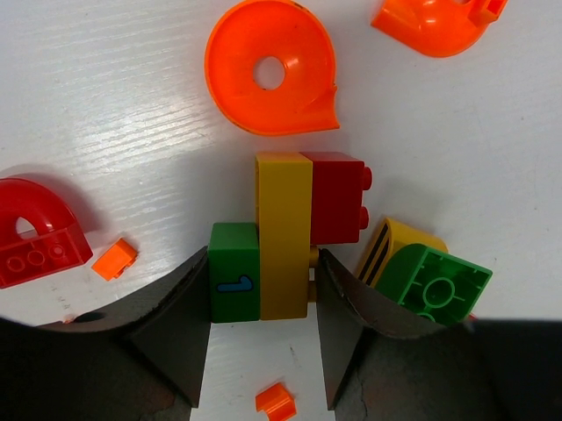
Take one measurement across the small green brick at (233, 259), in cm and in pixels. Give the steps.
Actual size ≈ 4.1 cm
Endpoints: (233, 223), (233, 321)
Size in the image = 321 - 223 = 98 px
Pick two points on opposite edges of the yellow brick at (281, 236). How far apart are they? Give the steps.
Actual size ≈ 1.9 cm
Endpoints: (259, 236), (309, 236)
Size in the image = 309 - 259 = 50 px
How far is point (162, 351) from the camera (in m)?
0.08
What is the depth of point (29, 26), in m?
0.13
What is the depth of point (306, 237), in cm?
12.8
